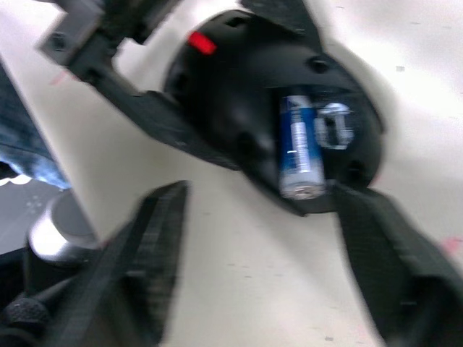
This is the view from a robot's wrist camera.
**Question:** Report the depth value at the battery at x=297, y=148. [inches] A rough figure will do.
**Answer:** Approximately 4 inches.

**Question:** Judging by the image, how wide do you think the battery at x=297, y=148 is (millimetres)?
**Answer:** Approximately 15 millimetres.

